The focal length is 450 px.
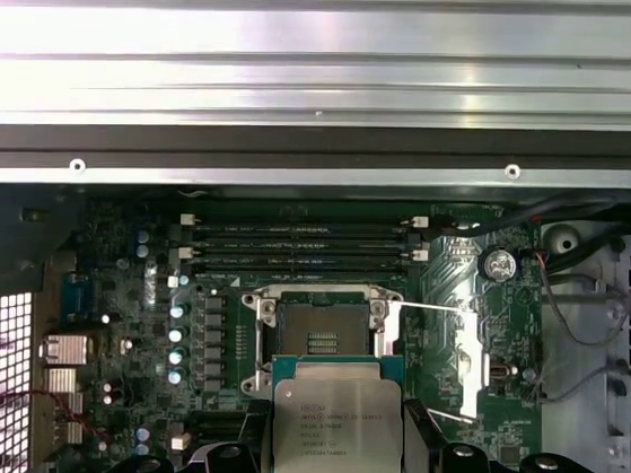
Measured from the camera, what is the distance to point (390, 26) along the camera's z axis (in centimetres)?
30.8

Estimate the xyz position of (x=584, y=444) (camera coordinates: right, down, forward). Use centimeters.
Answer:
(18.5, 14.3, 30.3)

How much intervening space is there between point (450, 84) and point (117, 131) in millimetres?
243

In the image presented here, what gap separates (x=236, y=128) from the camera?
0.139m

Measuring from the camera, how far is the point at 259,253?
0.286 metres

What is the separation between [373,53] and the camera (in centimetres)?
30.9

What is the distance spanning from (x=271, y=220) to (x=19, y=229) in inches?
5.37

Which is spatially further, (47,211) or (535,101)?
(535,101)

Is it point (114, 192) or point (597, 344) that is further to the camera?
point (597, 344)

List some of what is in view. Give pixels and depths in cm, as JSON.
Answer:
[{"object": "cpu", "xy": [331, 437], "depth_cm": 14.9}]

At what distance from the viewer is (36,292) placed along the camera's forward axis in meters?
0.256

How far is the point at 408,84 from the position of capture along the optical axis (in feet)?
1.014

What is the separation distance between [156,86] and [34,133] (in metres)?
0.186

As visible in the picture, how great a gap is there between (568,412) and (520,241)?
126mm

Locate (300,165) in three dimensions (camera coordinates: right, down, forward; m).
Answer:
(-0.005, -0.022, 0.140)

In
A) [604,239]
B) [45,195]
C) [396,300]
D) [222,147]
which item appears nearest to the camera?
[222,147]

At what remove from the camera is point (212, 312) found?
28.6 centimetres

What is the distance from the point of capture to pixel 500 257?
0.932ft
